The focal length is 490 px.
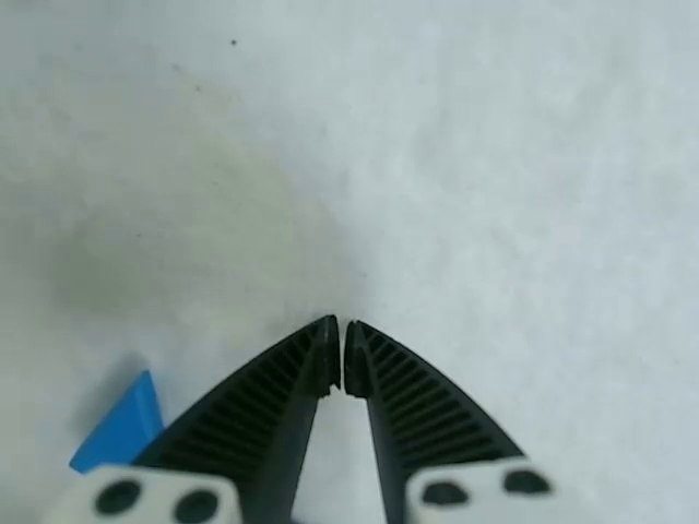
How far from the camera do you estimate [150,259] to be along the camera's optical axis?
0.387 feet

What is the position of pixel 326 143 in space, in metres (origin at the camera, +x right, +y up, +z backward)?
(-0.008, 0.025, -0.105)

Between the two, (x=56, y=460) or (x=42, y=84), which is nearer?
(x=42, y=84)

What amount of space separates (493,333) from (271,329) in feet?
0.179

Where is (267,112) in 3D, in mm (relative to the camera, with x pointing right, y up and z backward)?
(-20, 32, -104)

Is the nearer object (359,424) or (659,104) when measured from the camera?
(659,104)

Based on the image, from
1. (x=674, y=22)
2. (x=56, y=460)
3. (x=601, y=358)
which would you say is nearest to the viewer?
(x=674, y=22)

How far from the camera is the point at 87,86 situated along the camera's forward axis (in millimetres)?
104

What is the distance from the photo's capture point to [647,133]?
0.101 metres

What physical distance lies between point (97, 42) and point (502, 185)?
0.293 ft

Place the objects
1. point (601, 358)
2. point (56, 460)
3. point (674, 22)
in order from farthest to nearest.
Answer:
point (56, 460) > point (601, 358) > point (674, 22)

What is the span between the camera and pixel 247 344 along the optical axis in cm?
12.5

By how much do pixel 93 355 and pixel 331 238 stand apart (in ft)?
0.235

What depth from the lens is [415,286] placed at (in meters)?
0.116

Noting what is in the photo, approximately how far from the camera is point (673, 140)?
0.101 meters

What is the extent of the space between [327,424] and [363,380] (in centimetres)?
3.2

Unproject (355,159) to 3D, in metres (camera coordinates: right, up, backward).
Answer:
(-0.001, 0.022, -0.106)

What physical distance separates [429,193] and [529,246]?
26 millimetres

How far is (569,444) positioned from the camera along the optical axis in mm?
131

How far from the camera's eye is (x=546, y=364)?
12.2 cm

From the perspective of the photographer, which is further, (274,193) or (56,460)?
(56,460)

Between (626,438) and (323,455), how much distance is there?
0.080m

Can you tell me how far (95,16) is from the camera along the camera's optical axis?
0.326 ft
